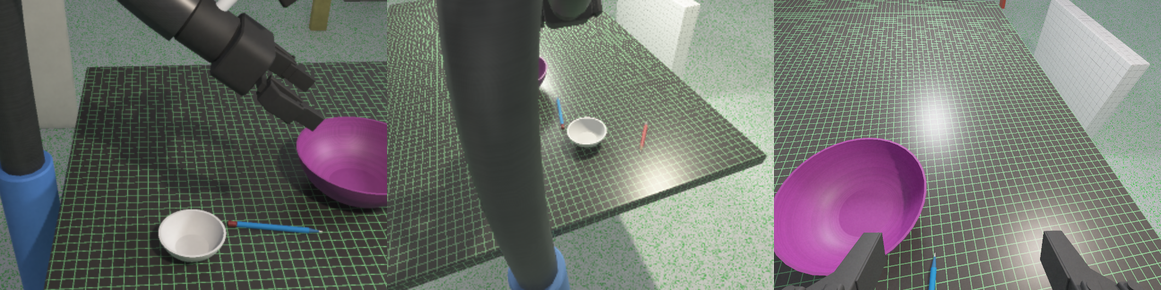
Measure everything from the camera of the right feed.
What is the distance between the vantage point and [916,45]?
0.688m

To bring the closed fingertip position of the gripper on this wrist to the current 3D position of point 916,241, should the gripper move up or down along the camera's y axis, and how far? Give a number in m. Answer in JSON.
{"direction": "down", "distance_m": 0.092}

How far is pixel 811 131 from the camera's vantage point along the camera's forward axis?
1.452 feet

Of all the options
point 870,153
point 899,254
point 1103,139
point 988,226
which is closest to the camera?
point 899,254

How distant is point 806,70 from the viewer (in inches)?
22.37

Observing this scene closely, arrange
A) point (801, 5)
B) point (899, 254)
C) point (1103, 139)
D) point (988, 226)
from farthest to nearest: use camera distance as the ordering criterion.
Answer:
point (1103, 139), point (801, 5), point (988, 226), point (899, 254)

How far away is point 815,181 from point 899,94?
27.6 centimetres

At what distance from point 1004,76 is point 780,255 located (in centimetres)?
58.0

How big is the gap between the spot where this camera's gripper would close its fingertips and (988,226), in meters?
0.247

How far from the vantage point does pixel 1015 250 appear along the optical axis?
1.065 ft

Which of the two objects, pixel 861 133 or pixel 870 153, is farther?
pixel 861 133

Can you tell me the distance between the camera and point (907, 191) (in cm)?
35.5

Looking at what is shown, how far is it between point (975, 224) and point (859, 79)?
0.464 m

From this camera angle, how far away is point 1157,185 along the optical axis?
1.257m

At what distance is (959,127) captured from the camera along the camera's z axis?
476mm

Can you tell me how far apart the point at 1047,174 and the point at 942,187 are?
200mm

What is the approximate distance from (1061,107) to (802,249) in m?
0.568

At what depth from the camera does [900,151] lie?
0.357 m

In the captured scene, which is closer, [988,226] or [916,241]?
[916,241]

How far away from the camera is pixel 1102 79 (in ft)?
3.375

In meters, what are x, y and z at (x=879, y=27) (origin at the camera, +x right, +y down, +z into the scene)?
(-0.303, -0.402, 0.747)

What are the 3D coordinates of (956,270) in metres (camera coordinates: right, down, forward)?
(-0.015, 0.176, 0.303)

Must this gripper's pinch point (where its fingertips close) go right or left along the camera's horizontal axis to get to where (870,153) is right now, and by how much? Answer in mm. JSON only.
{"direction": "left", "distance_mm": 162}

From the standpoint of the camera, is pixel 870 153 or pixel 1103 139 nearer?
pixel 870 153

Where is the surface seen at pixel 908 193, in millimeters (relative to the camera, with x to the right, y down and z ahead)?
(-94, 79, 351)

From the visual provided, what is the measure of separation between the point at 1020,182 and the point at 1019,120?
0.549ft

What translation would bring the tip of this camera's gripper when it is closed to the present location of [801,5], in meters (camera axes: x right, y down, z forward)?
(-0.622, -0.579, 0.707)
